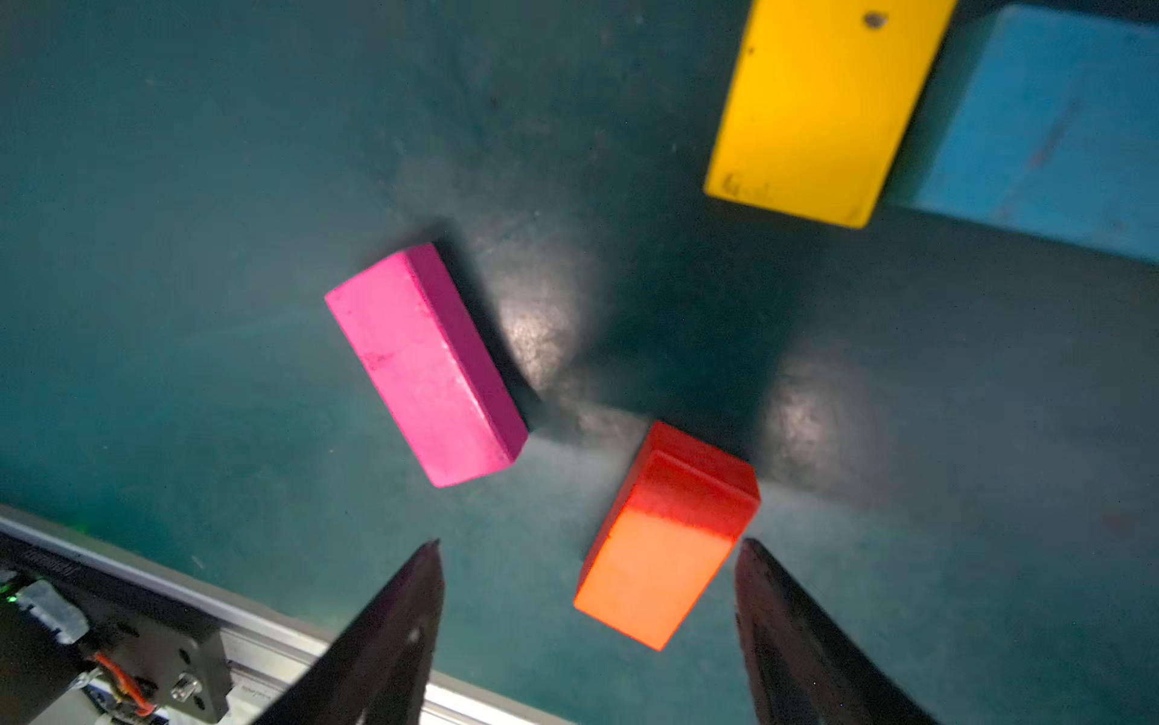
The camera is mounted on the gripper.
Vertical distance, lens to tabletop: 104 mm.
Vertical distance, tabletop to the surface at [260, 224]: 0 mm.
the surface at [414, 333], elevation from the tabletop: 15 mm.
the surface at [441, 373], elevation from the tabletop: 15 mm.
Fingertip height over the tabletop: 33 mm.
